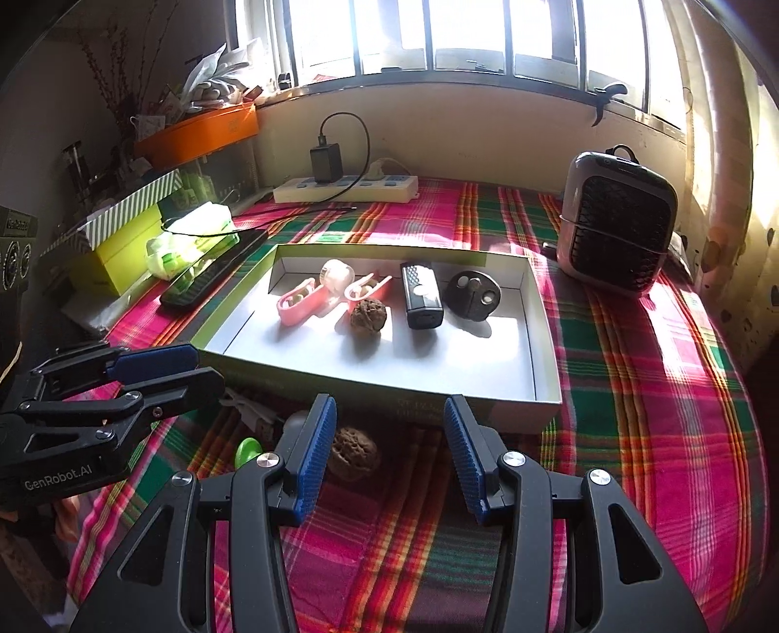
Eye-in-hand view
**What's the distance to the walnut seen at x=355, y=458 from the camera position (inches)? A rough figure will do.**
5

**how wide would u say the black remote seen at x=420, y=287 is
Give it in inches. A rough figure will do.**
1

